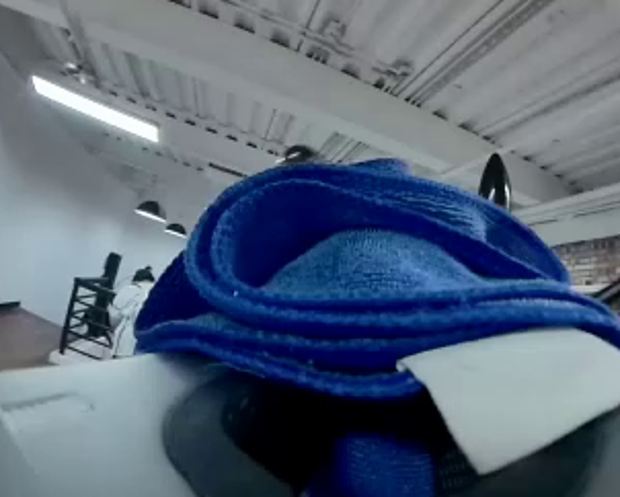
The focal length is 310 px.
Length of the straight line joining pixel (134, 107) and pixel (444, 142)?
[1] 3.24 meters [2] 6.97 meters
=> [1]
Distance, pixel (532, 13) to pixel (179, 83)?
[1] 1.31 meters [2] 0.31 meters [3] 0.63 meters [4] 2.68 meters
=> [4]
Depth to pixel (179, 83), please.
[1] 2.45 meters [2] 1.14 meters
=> [1]
